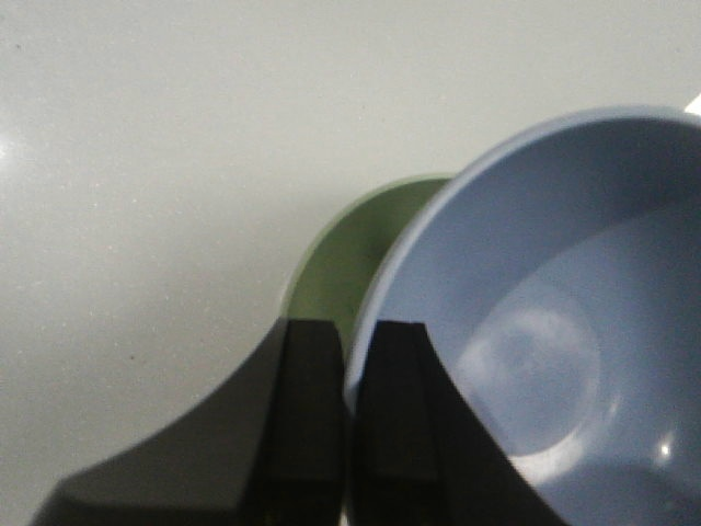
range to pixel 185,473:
6.5 cm
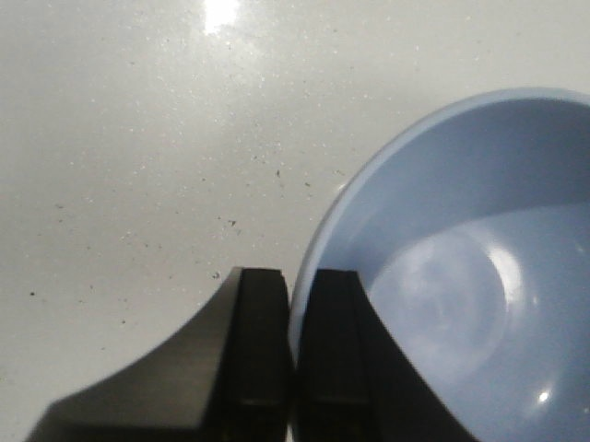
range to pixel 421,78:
19.1 cm
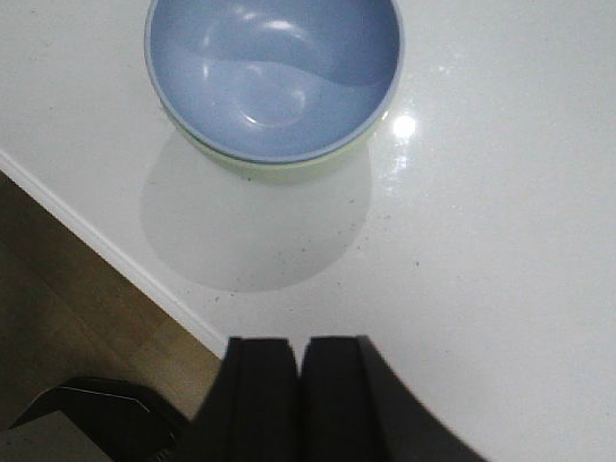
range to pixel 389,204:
33.9 cm
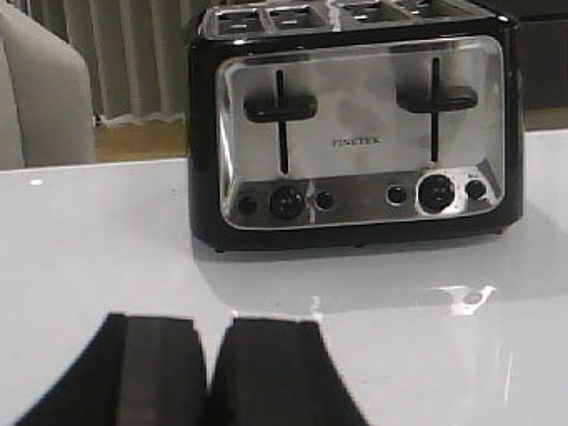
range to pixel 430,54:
60.7 cm
